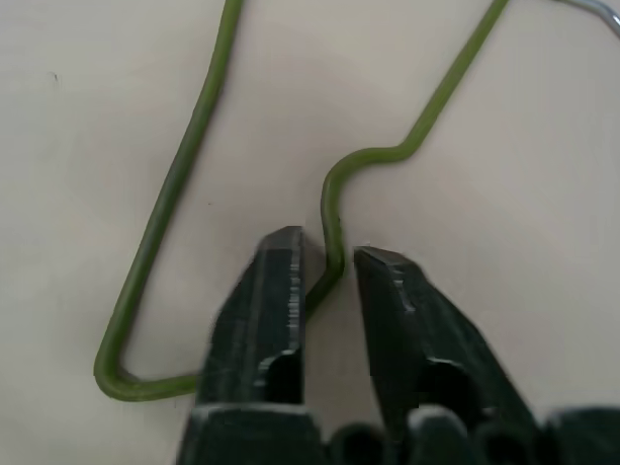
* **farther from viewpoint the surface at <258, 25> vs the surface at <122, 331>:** the surface at <258, 25>
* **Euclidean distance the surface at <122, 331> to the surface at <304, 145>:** 68 mm
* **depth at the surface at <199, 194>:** 105 mm
